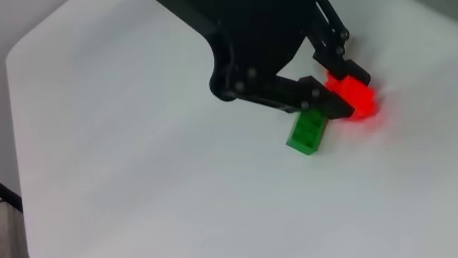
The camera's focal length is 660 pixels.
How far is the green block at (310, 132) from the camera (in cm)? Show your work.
Physical size ≈ 1.8 cm
Endpoints: (294, 125), (322, 137)
Apparent size = √((322 − 294)² + (137 − 125)²) = 30 px
Distance = focal length × physical size ÷ apparent size = 660 × 1.8 ÷ 30 = 39.6 cm
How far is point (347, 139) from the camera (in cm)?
39.1
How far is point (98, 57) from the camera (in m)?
0.647
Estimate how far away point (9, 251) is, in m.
1.914
